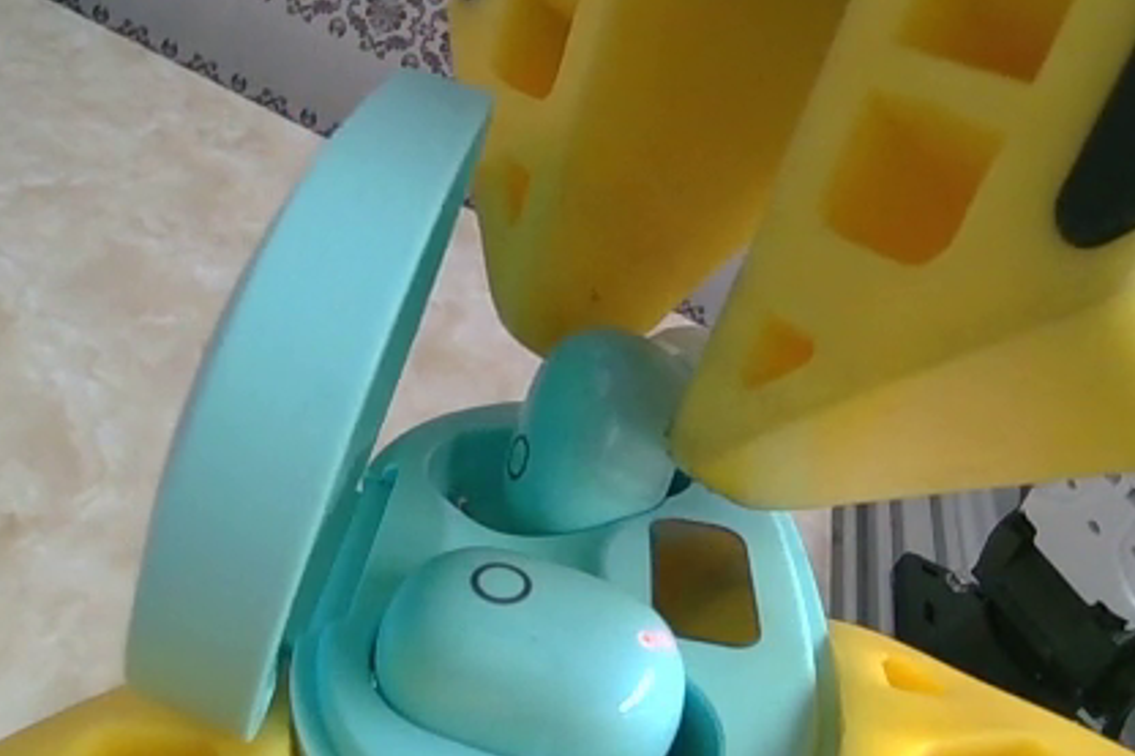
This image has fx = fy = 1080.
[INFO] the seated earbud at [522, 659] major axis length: 0.8 inches
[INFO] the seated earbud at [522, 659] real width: 0.5 inches
